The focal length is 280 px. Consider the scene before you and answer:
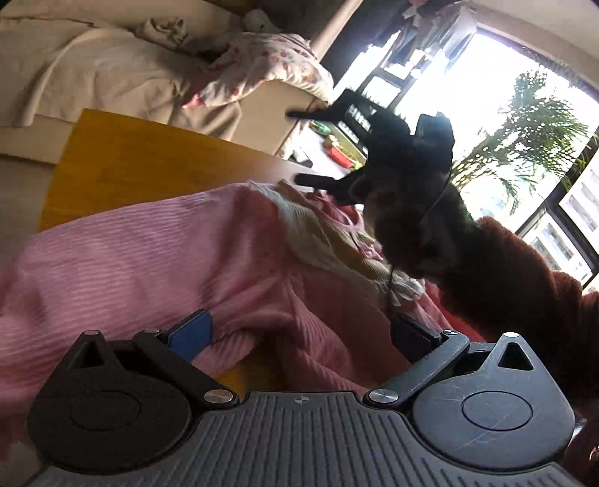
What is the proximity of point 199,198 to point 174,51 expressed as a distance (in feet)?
3.40

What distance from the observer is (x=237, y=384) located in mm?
133

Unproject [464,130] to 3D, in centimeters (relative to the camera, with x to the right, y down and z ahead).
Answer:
(138.6, -97.6, 190.3)

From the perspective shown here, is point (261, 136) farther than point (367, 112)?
Yes

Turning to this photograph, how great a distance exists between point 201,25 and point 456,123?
2146 millimetres

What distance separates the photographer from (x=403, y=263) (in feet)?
0.86

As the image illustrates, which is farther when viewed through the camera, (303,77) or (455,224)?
(303,77)

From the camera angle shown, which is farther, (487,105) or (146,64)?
(487,105)

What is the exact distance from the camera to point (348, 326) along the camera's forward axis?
0.20 m

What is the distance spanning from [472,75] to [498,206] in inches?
46.07

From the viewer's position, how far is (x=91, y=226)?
0.14 m

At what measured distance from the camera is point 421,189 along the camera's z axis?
24.6cm

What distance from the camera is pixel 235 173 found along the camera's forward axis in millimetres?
300

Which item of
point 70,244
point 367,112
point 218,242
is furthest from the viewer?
point 367,112

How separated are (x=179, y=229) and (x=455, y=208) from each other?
0.25m

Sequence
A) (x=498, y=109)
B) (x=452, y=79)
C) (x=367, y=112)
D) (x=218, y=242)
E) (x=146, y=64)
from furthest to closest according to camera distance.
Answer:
(x=452, y=79)
(x=498, y=109)
(x=146, y=64)
(x=367, y=112)
(x=218, y=242)

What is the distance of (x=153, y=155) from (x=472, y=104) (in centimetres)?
254.0

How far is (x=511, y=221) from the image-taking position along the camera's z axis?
1.68m

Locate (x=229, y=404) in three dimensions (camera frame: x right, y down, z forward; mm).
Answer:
(-16, 36, 55)

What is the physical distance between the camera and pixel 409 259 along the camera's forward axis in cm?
25.7

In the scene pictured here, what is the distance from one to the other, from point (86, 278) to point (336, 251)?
0.646 ft

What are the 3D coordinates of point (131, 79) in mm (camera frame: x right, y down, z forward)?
(-476, -474, 581)

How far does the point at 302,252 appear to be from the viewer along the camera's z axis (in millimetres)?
220
